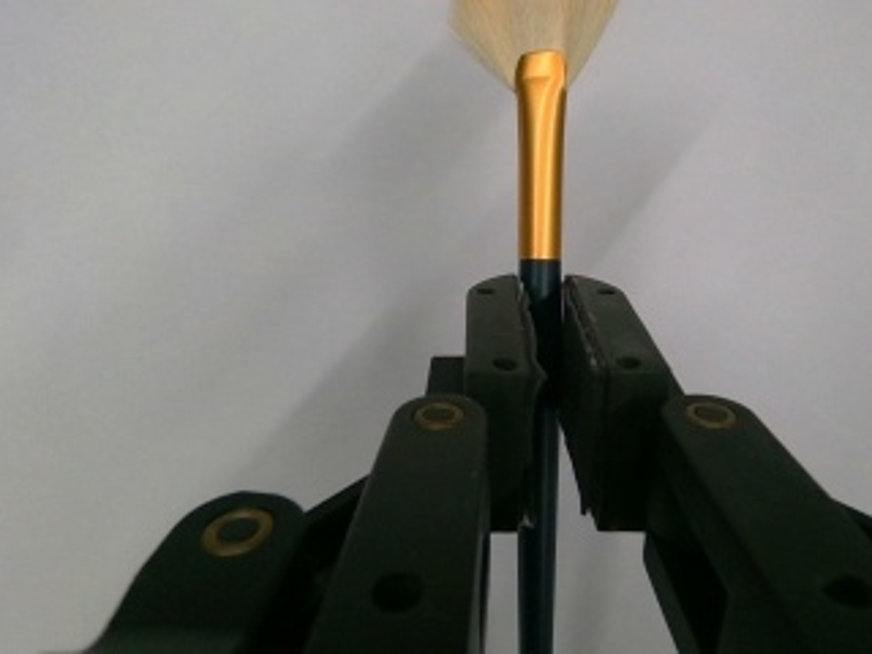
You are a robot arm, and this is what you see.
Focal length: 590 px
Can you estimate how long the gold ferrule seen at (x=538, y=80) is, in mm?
~31 mm
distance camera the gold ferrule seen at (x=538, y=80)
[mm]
~89 mm
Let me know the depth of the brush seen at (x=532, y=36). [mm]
~90 mm
